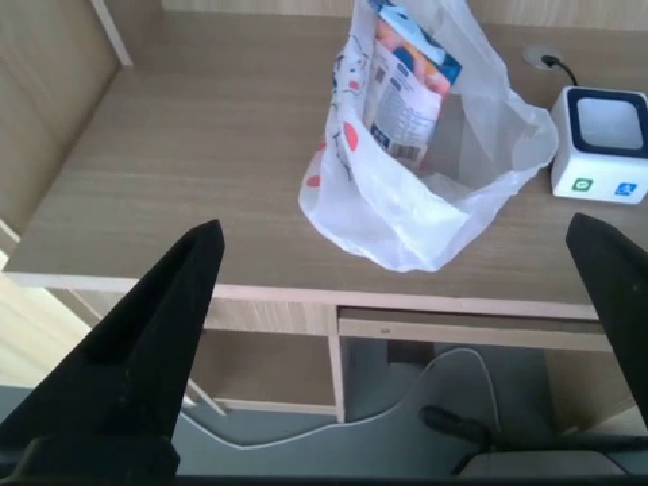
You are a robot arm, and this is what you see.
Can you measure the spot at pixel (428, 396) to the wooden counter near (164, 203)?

762 millimeters

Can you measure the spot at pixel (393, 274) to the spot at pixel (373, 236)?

44 millimeters

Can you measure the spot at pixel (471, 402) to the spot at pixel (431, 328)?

603 millimeters

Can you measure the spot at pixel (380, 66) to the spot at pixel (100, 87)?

350 millimeters

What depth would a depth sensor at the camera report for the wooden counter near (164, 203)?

460 millimeters

